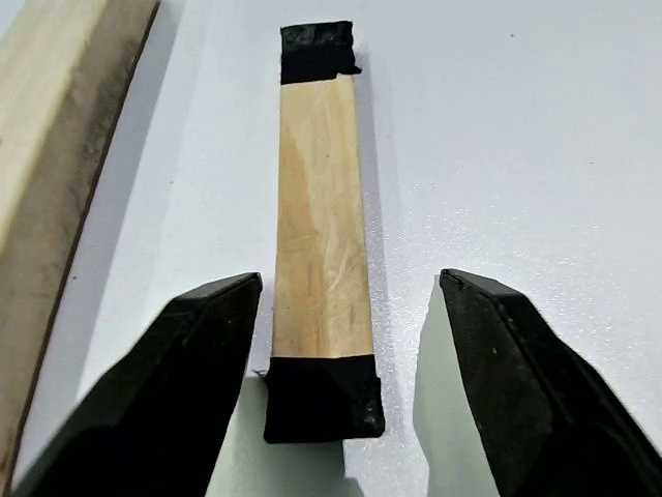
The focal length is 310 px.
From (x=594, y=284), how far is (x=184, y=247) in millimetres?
144

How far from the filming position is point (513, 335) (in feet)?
0.205

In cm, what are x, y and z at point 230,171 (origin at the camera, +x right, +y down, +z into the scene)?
(-4.6, -3.9, 13.0)

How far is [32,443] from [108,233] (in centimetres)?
7.5

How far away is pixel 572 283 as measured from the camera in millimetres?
103

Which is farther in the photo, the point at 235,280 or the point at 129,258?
the point at 129,258

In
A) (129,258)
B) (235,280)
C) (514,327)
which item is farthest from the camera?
(129,258)

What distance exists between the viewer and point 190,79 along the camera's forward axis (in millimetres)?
148

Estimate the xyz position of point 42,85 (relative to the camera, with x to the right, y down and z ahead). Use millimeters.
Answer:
(-119, -71, 122)

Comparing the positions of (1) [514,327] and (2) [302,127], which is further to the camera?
(2) [302,127]

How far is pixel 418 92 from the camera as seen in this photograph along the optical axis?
13.3 cm

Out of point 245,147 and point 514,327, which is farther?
point 245,147

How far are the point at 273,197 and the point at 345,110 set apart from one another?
4.3cm

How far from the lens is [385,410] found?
3.79 inches

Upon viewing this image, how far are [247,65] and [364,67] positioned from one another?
0.181ft

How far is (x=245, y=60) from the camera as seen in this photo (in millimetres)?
149

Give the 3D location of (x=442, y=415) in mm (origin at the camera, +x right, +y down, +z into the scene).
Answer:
(30, 45, 94)

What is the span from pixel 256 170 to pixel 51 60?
0.096 metres

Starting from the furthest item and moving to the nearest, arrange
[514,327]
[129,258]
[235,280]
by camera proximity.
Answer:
[129,258], [235,280], [514,327]

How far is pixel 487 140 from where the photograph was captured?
0.123 metres

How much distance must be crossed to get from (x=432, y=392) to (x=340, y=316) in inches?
1.48

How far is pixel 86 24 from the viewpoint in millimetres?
133

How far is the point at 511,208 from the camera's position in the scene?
0.114 m
